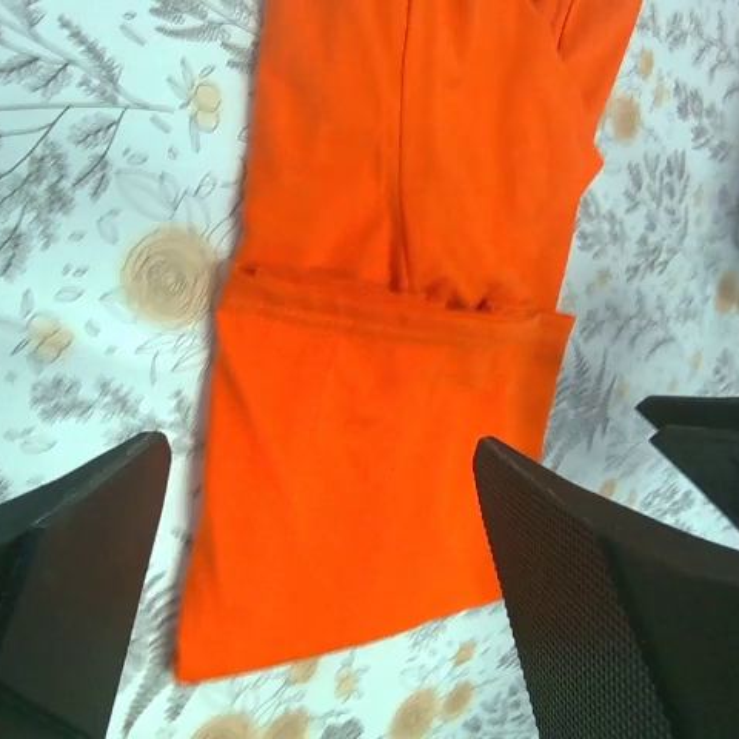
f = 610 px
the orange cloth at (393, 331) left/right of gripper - right
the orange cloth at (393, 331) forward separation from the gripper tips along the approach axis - 11.6 centimeters
